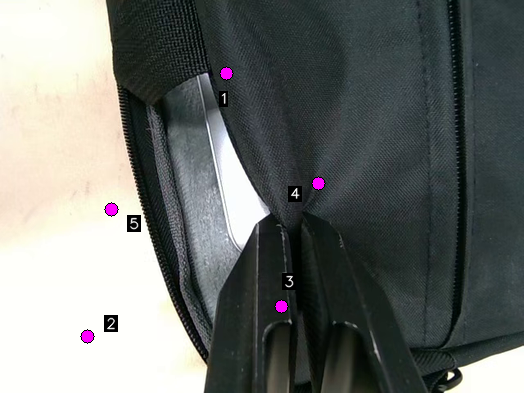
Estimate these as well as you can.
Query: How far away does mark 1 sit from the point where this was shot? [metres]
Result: 0.09 m
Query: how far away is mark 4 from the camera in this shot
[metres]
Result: 0.10 m
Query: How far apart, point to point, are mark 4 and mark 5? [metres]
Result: 0.07 m
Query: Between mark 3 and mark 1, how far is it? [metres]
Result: 0.06 m
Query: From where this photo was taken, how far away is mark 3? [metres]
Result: 0.06 m
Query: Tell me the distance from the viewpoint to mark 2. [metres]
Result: 0.11 m
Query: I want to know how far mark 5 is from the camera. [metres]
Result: 0.11 m
